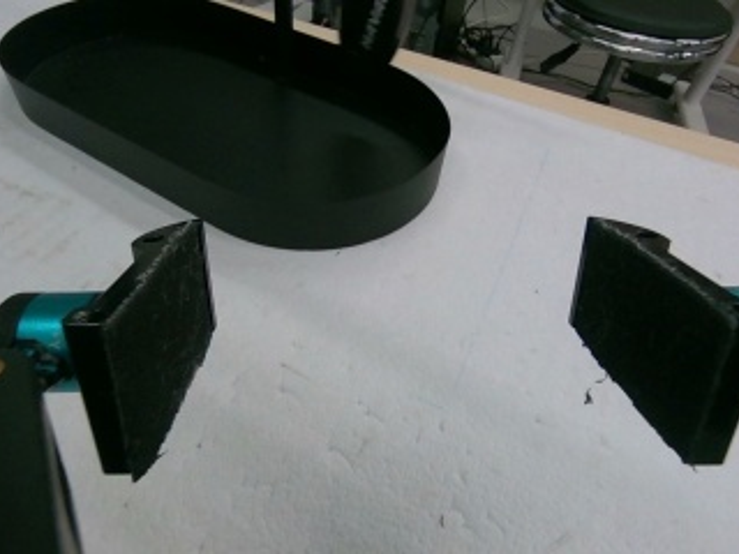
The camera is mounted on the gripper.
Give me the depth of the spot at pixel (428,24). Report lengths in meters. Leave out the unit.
1.573
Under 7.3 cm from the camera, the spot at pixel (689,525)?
No.
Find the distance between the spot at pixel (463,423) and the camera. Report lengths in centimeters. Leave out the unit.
18.9
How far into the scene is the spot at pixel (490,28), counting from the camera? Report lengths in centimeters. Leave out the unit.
193.0
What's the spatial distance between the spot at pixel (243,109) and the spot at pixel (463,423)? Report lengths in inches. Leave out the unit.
9.5
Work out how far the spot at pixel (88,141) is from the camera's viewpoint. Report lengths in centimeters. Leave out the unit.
26.5
